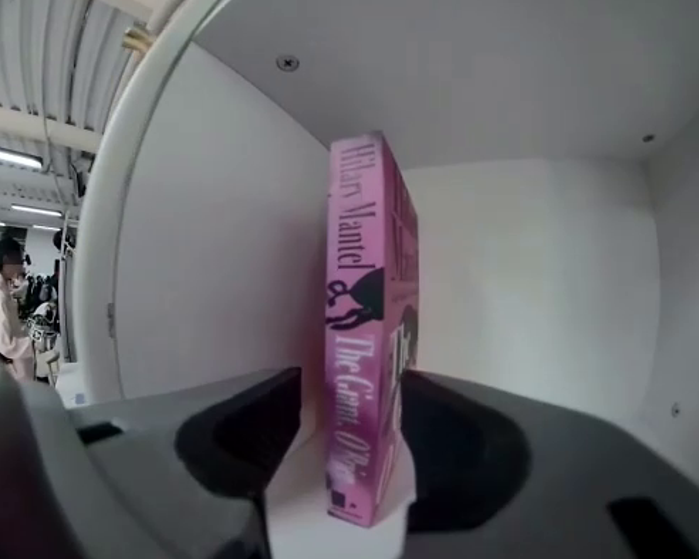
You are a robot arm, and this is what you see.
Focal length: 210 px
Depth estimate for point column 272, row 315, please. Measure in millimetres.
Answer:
156 millimetres from the camera.
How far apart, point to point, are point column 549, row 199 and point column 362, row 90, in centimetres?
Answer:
approx 20.4 centimetres
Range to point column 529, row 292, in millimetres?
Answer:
It's roughly 172 millimetres from the lens.
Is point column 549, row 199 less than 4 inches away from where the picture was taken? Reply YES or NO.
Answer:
NO
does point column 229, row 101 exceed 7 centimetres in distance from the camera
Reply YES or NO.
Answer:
YES
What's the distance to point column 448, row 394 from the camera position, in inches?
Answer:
It's about 2.5 inches away.
